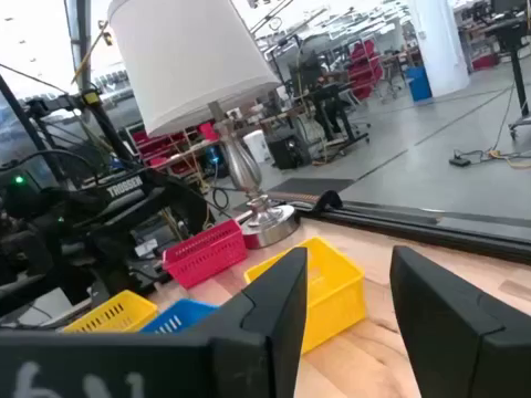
Looking through the camera, the yellow basket at [335, 276] is about 17 inches away.
To center the blue basket at [187, 311] on the tool axis, the gripper moves 7 inches to the left and 9 inches down.
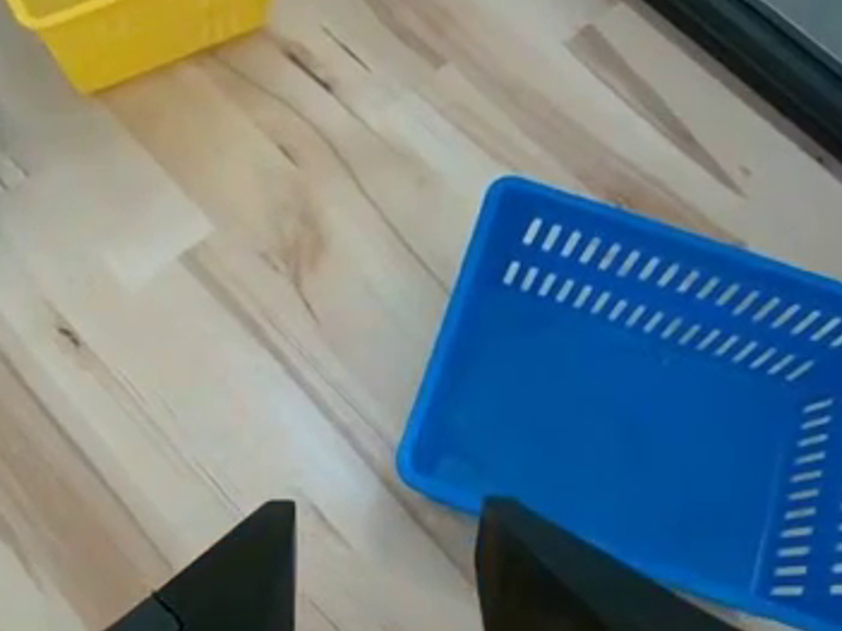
Looking through the camera, the yellow basket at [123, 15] is about 12 inches away.
To center the yellow basket on the tool axis, the gripper moves 3 inches to the left and 3 inches up.
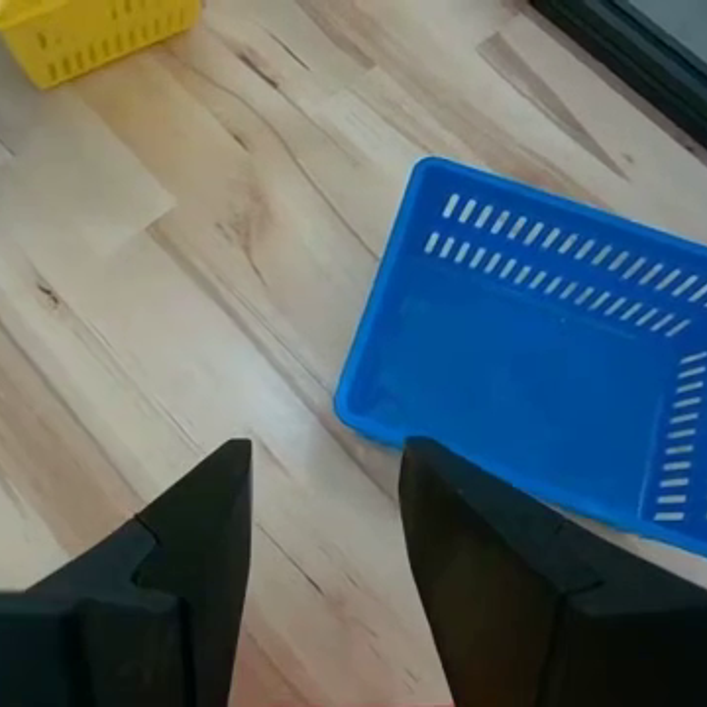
Looking through the camera, the yellow basket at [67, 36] is about 11 inches away.
To center the yellow basket on the tool axis, the gripper moves 4 inches to the left and 4 inches up.
